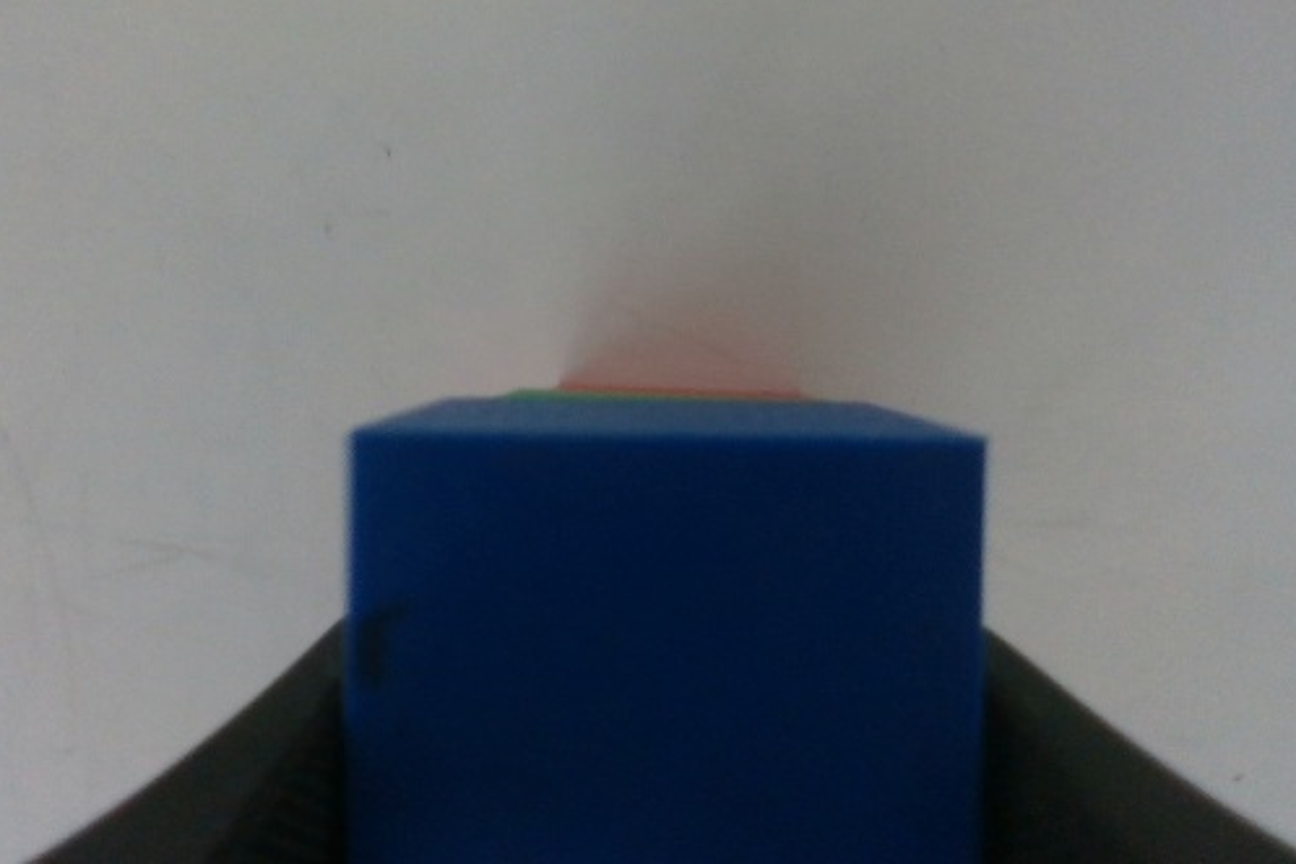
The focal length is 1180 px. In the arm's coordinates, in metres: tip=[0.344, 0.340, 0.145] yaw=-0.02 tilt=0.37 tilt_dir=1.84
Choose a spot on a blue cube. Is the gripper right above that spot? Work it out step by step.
Blue cube: pixel (662, 677)
Going straight down, the gripper lands at: (657, 706)
Offset right in the picture ≈ 0.002 m
Offset up in the picture ≈ 0.008 m
Picture right, in the arm's axes = (cos(yaw), sin(yaw)) = (cos(-0.02), sin(-0.02)) = (1.000, -0.020)
Picture up, in the arm's axes = (-sin(yaw), cos(yaw)) = (0.020, 1.000)
Move = offset right × picture right + offset up × picture up = 0.002 × (1.000, -0.020) + 0.008 × (0.020, 1.000) = (0.002, 0.008) m
Target = tip + move = (0.344, 0.340) + (0.002, 0.008) = (0.346, 0.348) m
Distance to move = √(0.002² + 0.008²) = 0.008 m
Lined up (within 0.02 m)? 0.008 < 0.02, so yes
